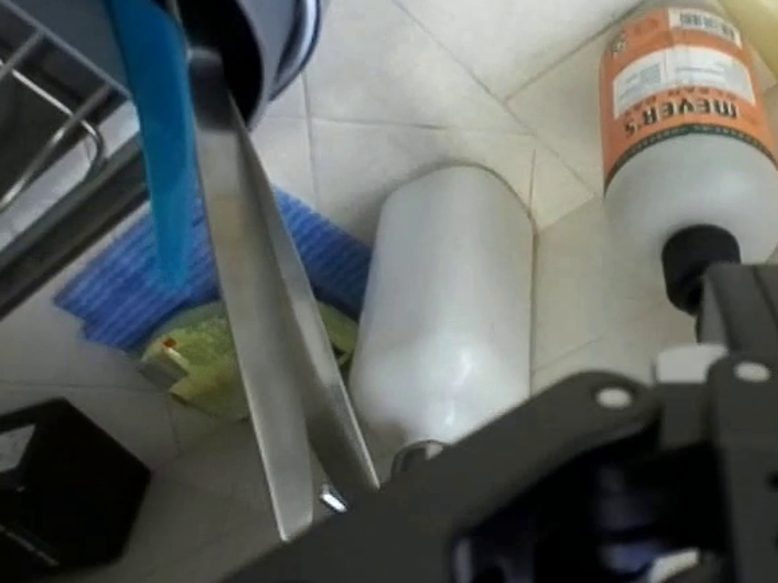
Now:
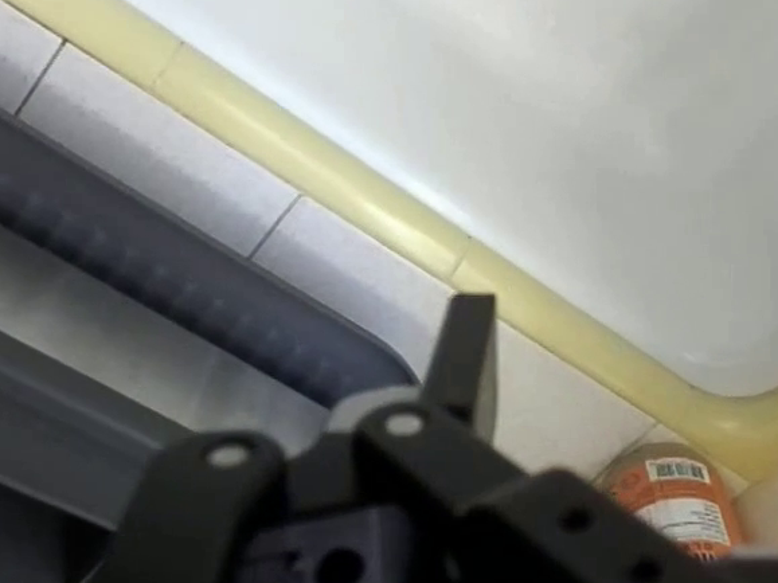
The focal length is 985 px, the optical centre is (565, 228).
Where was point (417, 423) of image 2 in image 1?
on the gripper
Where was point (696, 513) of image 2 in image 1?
[722, 66]
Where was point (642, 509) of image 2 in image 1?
[656, 53]
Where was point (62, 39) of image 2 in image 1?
out of view
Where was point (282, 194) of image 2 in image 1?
out of view
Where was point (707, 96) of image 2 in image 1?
out of view
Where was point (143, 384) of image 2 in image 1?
out of view
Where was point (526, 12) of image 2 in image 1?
out of view
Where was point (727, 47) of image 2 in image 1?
out of view
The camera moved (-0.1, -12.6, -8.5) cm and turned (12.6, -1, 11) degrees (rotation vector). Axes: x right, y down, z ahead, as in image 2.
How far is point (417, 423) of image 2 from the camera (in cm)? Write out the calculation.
In image 1: it moves with the camera, so can't triangulate
Estimated depth ≈ 11.5 cm
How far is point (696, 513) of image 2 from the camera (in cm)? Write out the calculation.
In image 1: (722, 66)
Lens distortion: small
With the camera's turn undone = (722, 66) rotated by (-12.6, 1, -11) degrees = (724, 254)
Parallax in y = 254 − 513 = -259 px
Pixels from centre = 254 − 228 = 26 px
Depth = (focal length × move down − pixels from centre × move ahead) / parallax = (985 × (-12.6) − 26 × (-8.5)) / (-259) = (-12411 − (-221)) / (-259) = -12190 / (-259) = 47.1 cm
